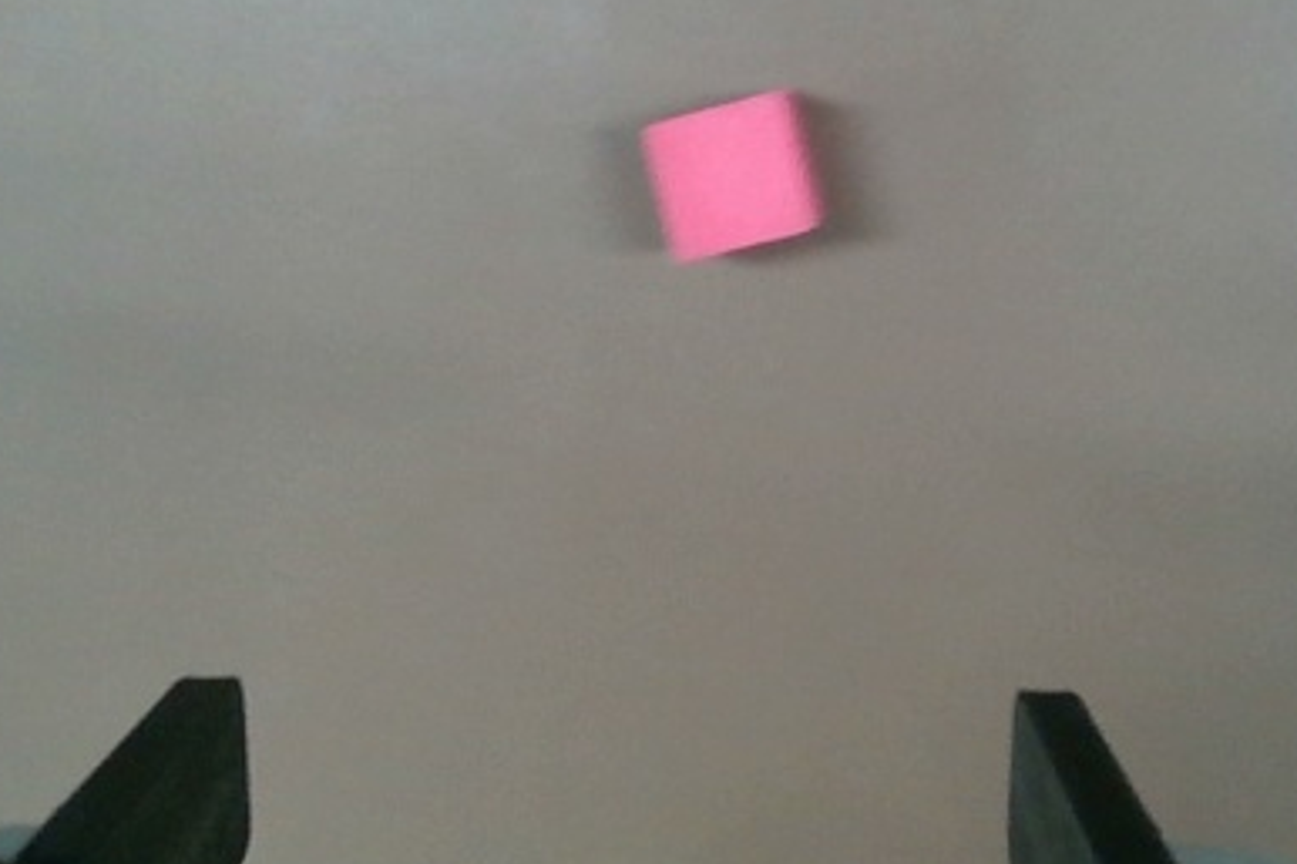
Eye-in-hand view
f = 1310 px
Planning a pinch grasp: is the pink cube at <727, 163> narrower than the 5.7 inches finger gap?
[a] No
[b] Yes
b
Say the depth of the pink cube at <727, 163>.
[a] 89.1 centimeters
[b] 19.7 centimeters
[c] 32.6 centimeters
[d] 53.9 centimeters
d
